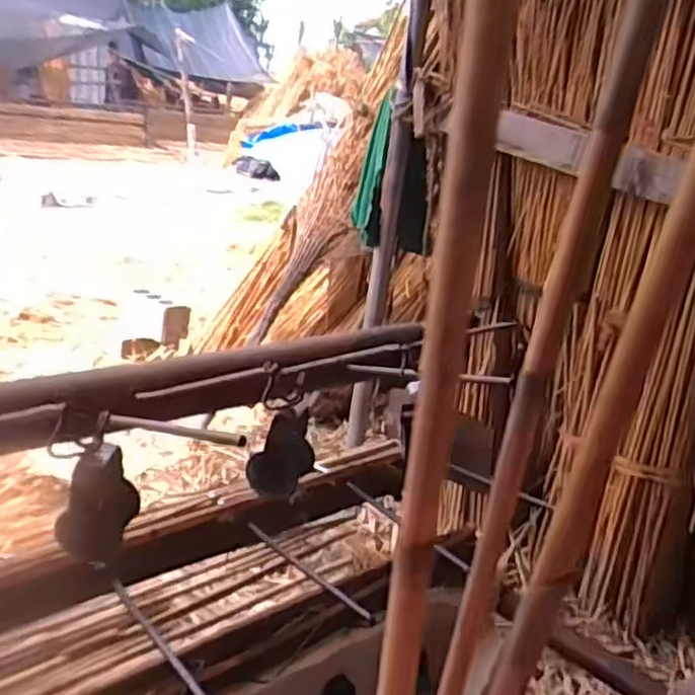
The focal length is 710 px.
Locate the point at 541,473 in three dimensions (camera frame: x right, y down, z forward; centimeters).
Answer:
(56.8, 36.9, 208.0)

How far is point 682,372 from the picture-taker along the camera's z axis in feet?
5.535

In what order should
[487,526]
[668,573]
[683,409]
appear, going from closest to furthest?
[683,409]
[668,573]
[487,526]

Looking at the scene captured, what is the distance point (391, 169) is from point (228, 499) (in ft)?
4.819

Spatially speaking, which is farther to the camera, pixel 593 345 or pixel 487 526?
pixel 487 526

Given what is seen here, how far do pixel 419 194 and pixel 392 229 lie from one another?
0.151 metres

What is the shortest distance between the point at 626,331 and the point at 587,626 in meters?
0.838

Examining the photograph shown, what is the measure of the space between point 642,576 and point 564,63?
52.91 inches

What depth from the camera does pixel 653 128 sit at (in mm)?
1584

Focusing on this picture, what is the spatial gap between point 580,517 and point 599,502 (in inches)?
3.00

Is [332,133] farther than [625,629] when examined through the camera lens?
Yes

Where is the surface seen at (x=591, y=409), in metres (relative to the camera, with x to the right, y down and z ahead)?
(0.651, 0.166, 1.897)

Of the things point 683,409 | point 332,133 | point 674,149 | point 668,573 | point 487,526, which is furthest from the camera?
point 332,133

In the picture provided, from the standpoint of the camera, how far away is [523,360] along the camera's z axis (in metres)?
2.028

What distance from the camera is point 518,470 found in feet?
6.974

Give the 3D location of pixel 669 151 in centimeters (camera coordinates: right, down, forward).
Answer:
(71.0, -43.3, 156.7)

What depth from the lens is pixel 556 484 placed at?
2.041m

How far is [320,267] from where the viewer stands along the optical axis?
2735 millimetres

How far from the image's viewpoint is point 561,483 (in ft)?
6.660

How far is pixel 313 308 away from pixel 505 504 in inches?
43.81

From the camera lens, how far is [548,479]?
2.060 meters

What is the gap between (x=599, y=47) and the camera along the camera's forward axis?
1.647 meters

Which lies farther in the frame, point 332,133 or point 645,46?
point 332,133
